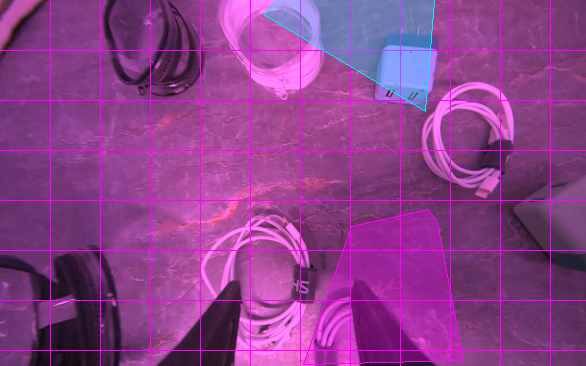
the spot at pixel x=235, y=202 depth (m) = 0.19
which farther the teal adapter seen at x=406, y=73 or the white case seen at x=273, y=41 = white case
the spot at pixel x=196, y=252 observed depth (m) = 0.18
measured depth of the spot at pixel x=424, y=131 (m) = 0.17
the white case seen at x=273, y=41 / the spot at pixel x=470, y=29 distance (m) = 0.19
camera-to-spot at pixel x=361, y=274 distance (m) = 0.16
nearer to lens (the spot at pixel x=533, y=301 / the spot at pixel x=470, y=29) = spot at pixel x=533, y=301
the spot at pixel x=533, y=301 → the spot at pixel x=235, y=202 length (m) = 0.24
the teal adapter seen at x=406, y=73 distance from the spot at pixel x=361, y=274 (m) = 0.15
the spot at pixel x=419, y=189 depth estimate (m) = 0.17
